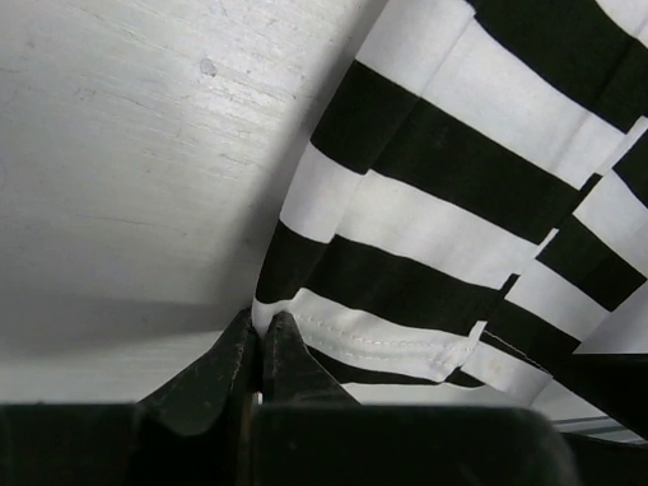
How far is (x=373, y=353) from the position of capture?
16.2 cm

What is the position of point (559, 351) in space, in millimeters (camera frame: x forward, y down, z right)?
(235, 50, 108)

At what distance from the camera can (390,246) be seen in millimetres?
147

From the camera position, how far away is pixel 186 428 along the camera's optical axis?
2.48 inches

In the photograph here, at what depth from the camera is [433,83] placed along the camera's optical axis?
12.4cm

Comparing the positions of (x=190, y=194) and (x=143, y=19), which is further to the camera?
(x=190, y=194)

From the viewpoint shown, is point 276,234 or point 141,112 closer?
point 141,112

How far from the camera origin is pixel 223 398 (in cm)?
8.1

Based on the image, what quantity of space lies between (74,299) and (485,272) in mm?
125

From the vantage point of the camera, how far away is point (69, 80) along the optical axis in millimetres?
91

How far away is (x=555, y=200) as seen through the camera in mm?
164

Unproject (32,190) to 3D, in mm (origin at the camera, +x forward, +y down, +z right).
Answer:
(100, -11, -61)

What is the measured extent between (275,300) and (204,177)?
3.8 cm

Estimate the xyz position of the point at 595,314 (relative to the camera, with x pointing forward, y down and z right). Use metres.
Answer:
(0.233, 0.033, 0.122)

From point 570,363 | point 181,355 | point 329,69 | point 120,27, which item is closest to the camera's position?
point 120,27

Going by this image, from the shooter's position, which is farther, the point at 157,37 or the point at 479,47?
the point at 479,47

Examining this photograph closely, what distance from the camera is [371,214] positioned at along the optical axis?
0.455 ft

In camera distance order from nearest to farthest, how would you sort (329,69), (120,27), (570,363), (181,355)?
(120,27)
(329,69)
(181,355)
(570,363)

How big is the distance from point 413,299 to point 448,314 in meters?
0.02

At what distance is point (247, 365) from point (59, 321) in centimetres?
5.4

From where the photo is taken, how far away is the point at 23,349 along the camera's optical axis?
0.12m

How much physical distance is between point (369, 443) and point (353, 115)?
3.67 inches
